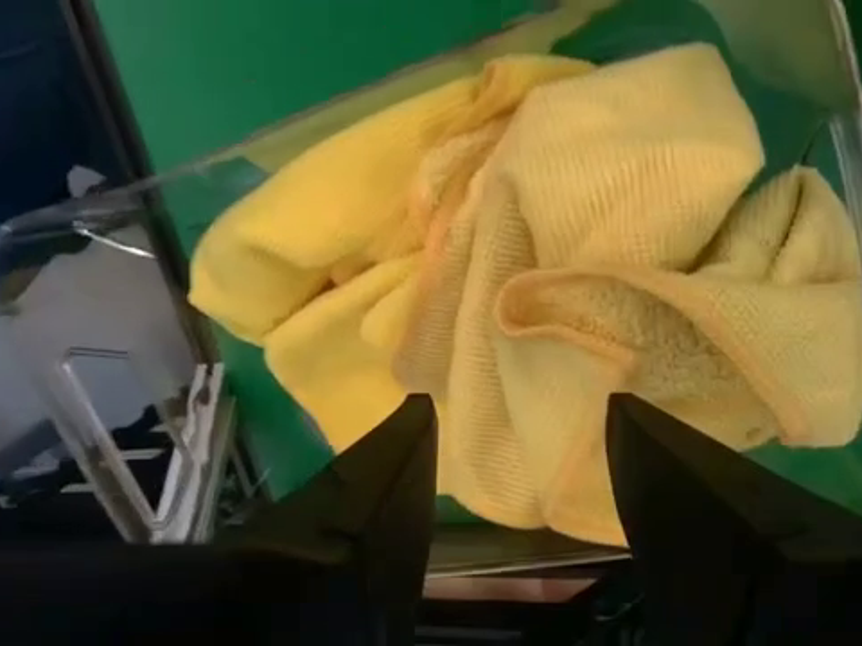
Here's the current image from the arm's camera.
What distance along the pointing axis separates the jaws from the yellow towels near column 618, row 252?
1.3 inches

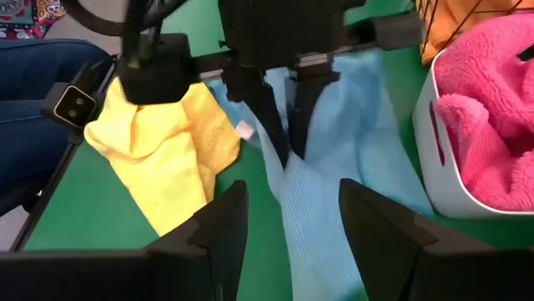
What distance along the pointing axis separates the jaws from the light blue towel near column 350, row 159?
6.5 inches

